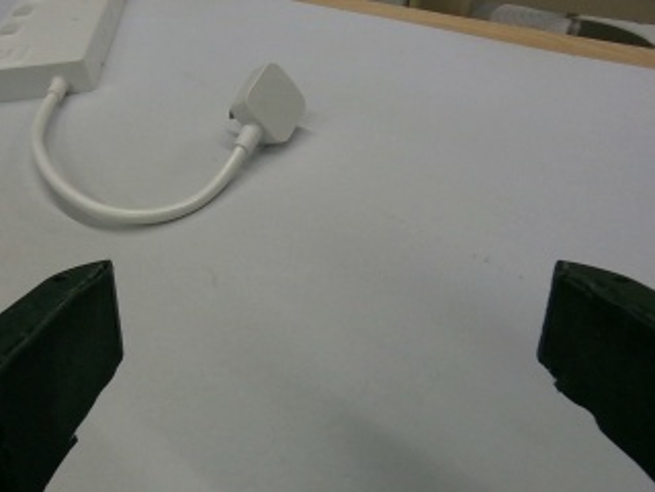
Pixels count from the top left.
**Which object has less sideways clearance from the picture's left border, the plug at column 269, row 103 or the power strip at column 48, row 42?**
the power strip

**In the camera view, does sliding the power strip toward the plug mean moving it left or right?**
right

